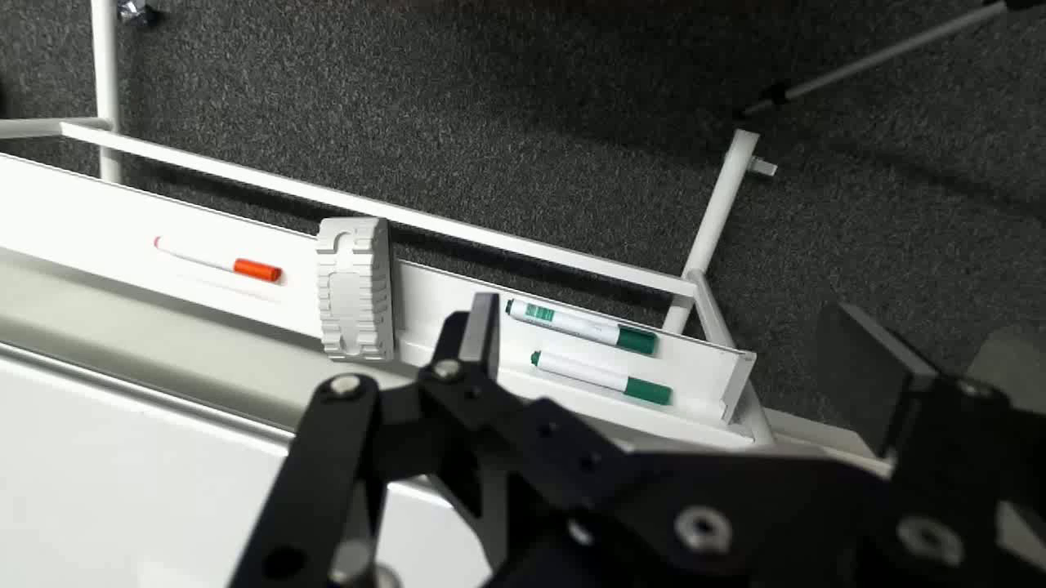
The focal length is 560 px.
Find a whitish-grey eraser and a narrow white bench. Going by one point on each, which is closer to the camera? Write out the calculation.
Whitish-grey eraser: pixel (351, 291), depth: about 49.5 cm
Narrow white bench: pixel (74, 215), depth: about 60.9 cm
Compare the depths: 49.5 < 60.9
Closer: whitish-grey eraser
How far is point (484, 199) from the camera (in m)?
1.202
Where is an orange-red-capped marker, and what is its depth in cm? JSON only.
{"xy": [223, 261], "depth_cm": 57.8}
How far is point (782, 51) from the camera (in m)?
1.016
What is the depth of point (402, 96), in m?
1.165
